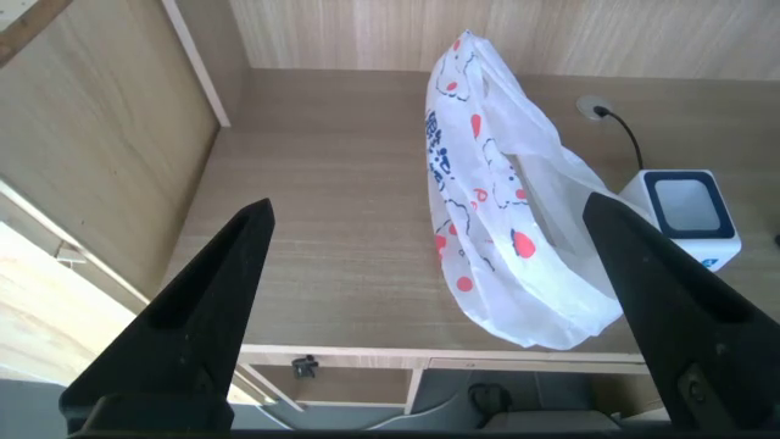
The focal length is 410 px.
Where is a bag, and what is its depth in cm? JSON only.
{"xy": [527, 279], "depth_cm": 39.5}
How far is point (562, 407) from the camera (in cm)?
104.5
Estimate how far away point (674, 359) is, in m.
0.086
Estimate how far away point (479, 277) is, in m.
0.413
